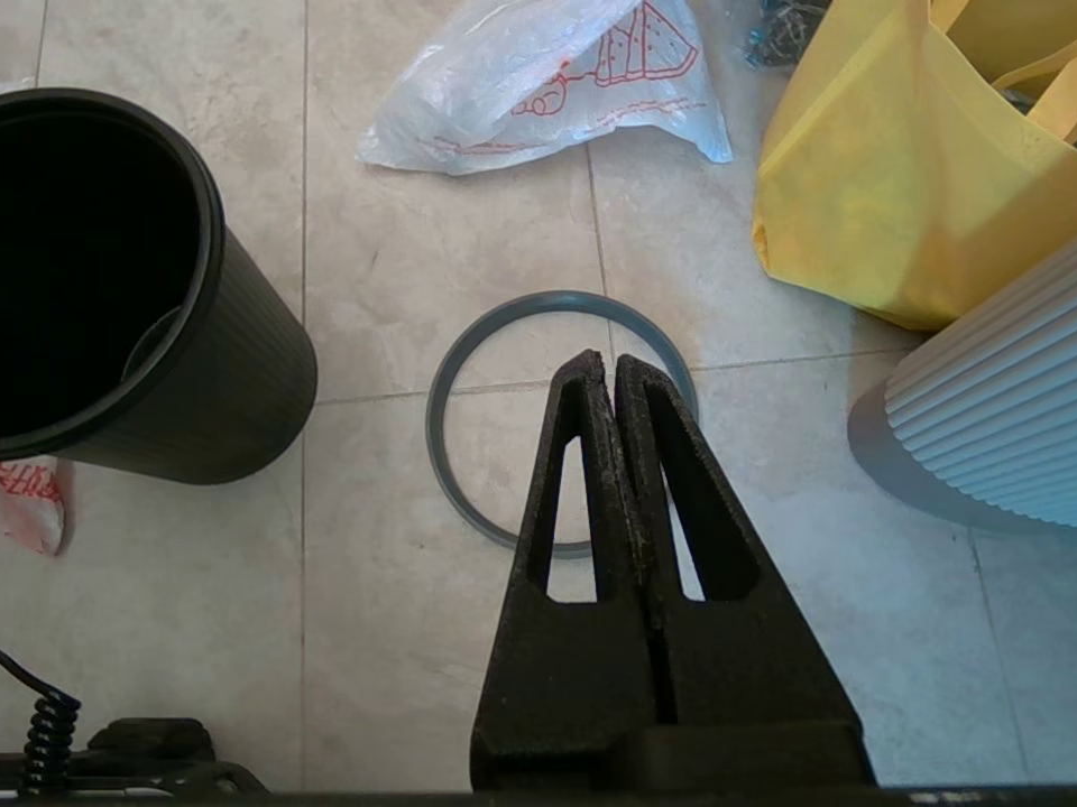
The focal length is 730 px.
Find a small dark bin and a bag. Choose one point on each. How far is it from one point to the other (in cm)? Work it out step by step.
Small dark bin: at (71, 326), depth ≈ 63.4 cm
Bag: at (544, 71), depth ≈ 65.2 cm
Gap across the image ≈ 47.9 cm
Depth gap = 65.2 - 63.4 = 1.8 cm
Straight-line distance = √(gap across the image² + depth gap²) = √(47.9² + 1.8²) = 47.9 cm
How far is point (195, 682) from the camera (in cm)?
63.0
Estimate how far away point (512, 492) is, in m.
0.666
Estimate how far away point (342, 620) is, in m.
0.640
